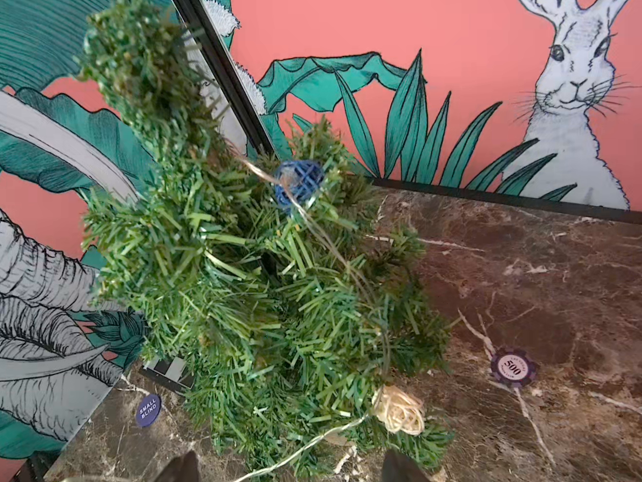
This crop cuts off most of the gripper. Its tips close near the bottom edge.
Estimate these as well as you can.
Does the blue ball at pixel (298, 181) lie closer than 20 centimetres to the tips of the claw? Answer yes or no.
yes

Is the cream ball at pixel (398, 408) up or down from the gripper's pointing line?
down

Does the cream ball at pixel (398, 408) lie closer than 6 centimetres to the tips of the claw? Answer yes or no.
no

